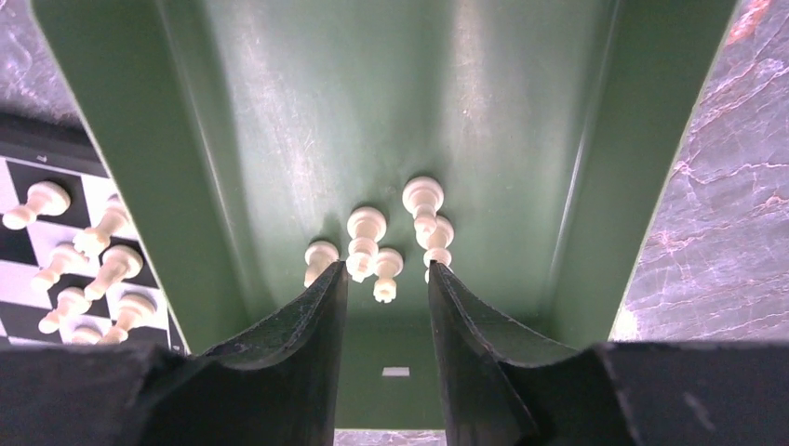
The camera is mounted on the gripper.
Would the fingertips end up beyond the chequered board at (28, 243) if the gripper moved forward exactly 2.6 centimeters? True or false?
false
Toward which side of the image, left or right, must the chequered board at (28, 243) move to be horizontally centred?
right
So in this frame, is the green tray at (270, 109) off to the right or the left of the gripper?
left
Assuming the chequered board at (28, 243) stays put, should the green tray at (270, 109) be carried down or up in the picture to reach it?
down
